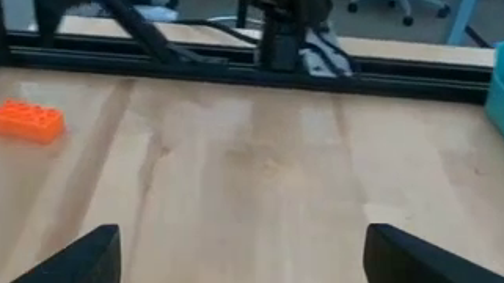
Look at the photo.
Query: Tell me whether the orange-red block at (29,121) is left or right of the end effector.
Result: Looks like left.
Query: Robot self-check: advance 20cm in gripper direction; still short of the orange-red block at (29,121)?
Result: Yes
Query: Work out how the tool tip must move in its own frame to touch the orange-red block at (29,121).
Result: The gripper should go 17.0cm to the left, 8.4cm down and 36.9cm forward.
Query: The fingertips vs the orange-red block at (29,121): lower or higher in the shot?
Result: In the shot, the fingertips appear lower than the orange-red block at (29,121).
